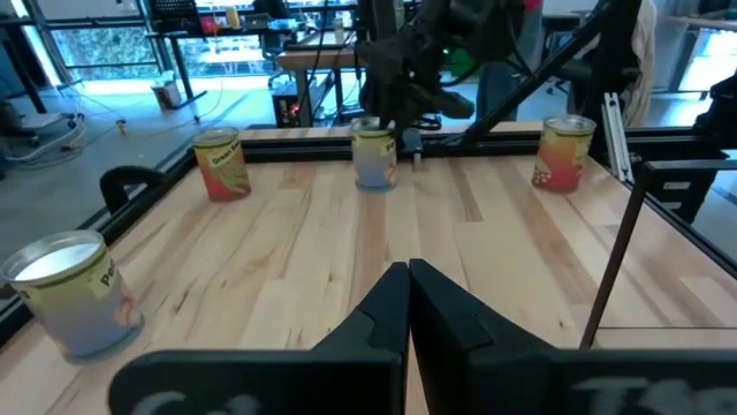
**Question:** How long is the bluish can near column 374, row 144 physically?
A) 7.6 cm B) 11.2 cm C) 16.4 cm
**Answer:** B

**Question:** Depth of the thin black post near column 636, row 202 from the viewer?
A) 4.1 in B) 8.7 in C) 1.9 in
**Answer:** B

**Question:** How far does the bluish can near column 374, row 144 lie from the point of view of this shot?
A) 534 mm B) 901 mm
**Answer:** A

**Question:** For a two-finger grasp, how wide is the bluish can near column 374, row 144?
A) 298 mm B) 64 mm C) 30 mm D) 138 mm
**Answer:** B

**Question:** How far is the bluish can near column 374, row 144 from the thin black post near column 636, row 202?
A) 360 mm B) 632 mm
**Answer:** A

